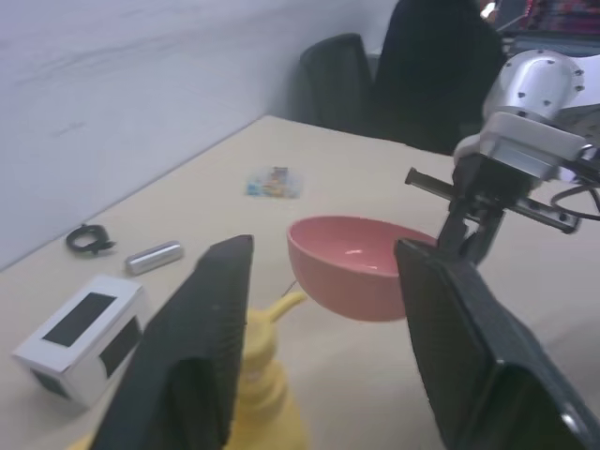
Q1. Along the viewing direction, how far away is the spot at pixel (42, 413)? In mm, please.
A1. roughly 337 millimeters

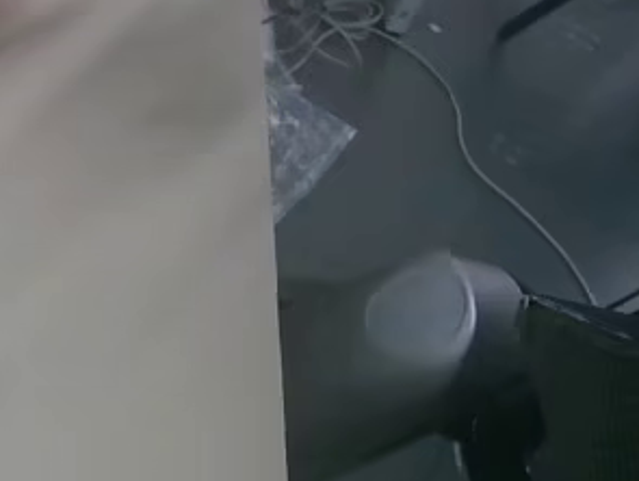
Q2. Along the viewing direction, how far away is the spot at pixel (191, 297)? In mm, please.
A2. roughly 344 millimeters

